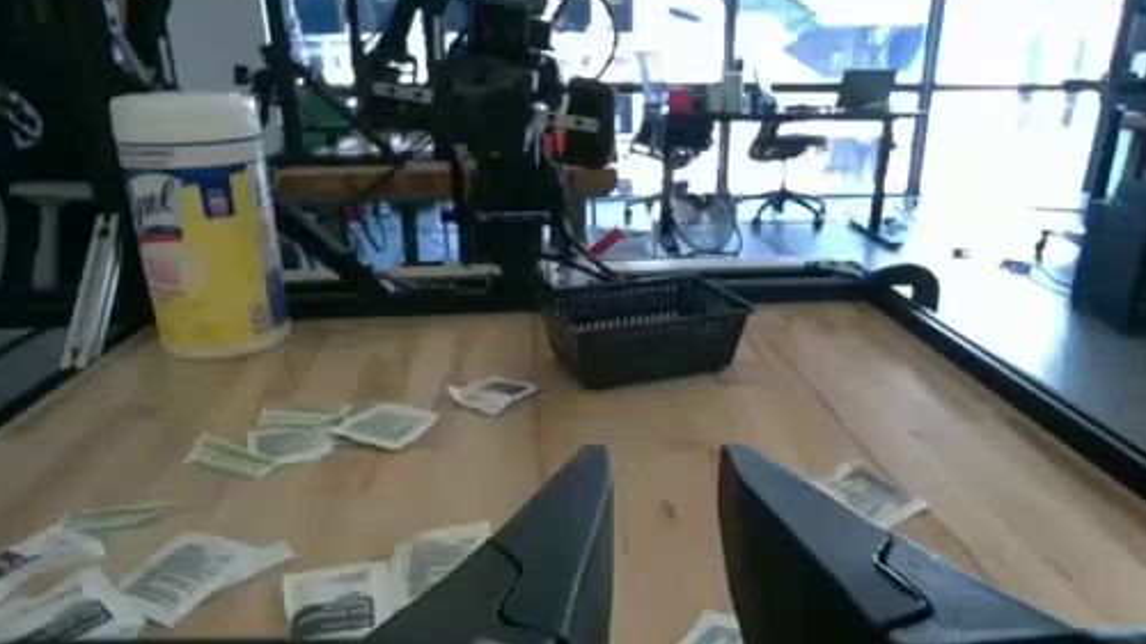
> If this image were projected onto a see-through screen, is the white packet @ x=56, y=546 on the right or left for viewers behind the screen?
Right
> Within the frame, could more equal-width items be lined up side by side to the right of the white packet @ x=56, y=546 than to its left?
Yes
